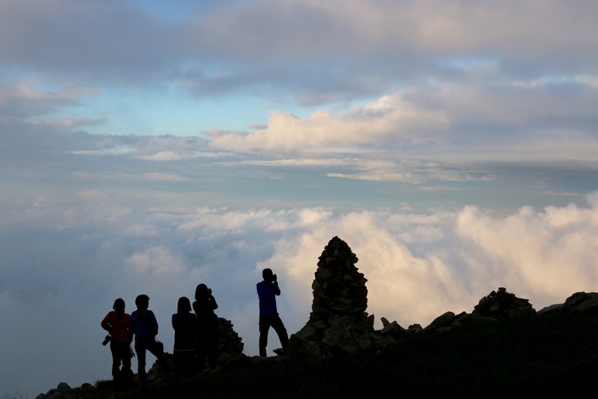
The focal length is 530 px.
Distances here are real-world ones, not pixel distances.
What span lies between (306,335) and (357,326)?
2087 mm

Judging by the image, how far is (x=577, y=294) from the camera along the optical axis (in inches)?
695

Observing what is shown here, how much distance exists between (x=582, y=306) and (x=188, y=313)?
12.3 metres

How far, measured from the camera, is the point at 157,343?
44.7 feet

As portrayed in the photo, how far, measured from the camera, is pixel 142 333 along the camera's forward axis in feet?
43.6

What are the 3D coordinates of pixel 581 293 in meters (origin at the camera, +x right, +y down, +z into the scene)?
(9.41, 3.13, 17.59)

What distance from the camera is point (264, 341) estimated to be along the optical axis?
16.5 meters

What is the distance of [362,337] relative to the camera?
53.7 ft

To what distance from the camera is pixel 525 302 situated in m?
18.5

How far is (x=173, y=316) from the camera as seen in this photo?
13.4 meters

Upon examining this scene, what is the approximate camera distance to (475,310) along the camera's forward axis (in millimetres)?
18594

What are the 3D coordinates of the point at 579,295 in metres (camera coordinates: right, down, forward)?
(9.31, 3.18, 17.56)

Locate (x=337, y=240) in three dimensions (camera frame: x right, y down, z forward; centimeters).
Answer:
(153, 163, 2109)

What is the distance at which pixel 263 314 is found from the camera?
16016 millimetres

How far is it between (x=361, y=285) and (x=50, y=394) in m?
11.8

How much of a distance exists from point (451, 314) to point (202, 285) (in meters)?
8.93
